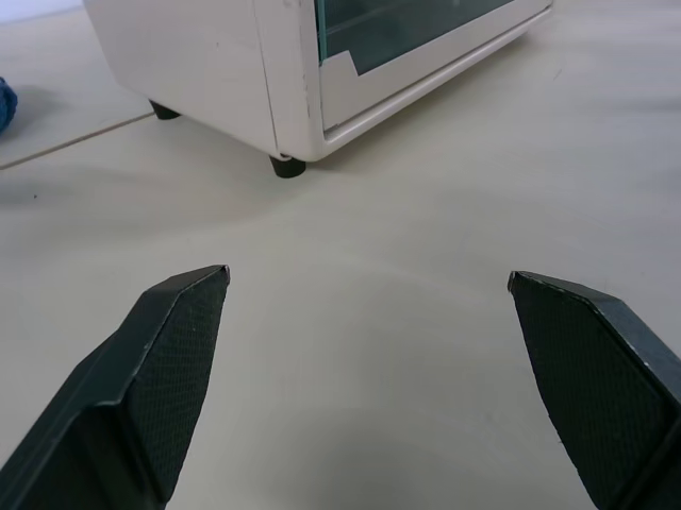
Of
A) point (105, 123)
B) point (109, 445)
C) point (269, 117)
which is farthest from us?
point (105, 123)

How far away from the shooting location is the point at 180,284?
0.259 ft

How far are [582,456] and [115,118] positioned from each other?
0.342m

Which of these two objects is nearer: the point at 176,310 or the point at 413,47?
the point at 176,310

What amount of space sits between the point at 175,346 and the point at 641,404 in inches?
2.86

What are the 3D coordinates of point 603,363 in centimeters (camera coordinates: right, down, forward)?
(4.3, 1.8, 6.8)

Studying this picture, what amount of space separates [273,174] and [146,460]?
7.95 inches

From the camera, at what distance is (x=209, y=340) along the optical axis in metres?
0.088

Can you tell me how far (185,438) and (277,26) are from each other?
16.8 centimetres

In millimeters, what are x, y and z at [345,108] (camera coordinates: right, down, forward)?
(3, -77, 217)

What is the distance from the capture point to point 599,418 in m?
0.068

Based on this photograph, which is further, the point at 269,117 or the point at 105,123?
the point at 105,123

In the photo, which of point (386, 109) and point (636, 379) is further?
point (386, 109)

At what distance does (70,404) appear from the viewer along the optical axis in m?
0.055

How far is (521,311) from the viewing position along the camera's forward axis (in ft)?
0.318

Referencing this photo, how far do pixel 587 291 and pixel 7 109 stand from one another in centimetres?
36.8

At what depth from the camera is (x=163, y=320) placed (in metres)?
0.067

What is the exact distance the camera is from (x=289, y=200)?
23.0 cm

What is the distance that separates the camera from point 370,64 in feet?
0.722

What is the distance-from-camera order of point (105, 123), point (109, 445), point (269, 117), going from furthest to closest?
point (105, 123) → point (269, 117) → point (109, 445)

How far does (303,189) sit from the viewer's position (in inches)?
9.31

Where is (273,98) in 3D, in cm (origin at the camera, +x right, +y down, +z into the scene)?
(-3.3, -7.8, 20.5)
